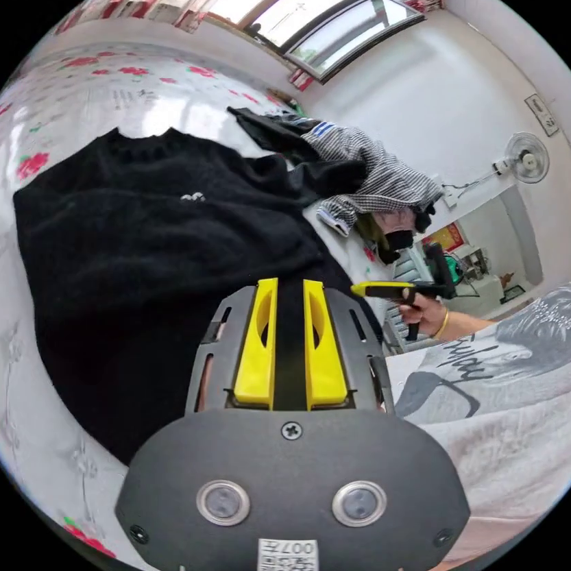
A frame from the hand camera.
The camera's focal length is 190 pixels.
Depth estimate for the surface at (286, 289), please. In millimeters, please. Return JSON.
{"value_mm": 320}
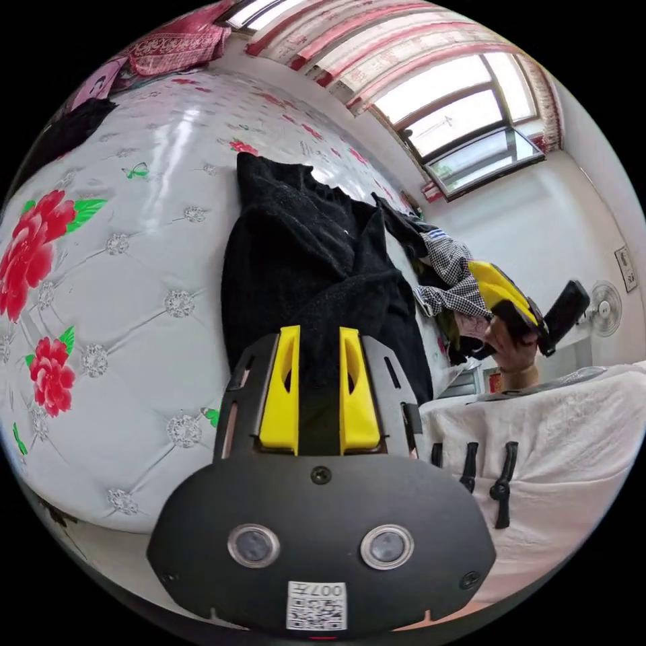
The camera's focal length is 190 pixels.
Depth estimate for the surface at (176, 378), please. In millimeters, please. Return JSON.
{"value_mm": 151}
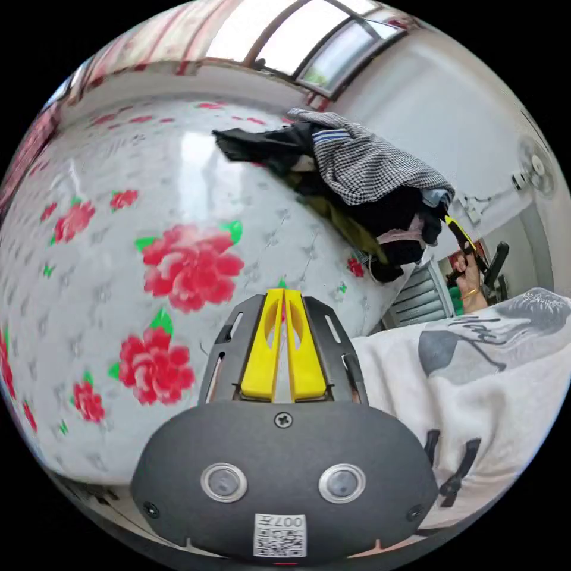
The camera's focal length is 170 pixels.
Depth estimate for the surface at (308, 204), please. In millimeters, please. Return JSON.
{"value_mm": 484}
